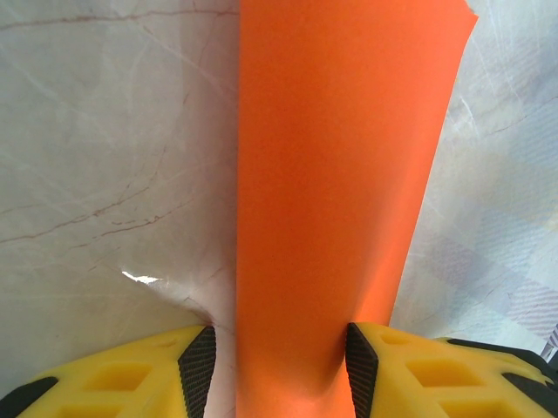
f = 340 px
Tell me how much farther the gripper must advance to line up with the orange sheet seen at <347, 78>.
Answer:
Roughly 1.5 centimetres.
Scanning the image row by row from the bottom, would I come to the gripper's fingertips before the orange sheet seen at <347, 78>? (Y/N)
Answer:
Y.
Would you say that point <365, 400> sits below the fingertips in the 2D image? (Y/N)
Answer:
Y.
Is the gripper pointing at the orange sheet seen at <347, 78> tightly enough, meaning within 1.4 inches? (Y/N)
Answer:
N.
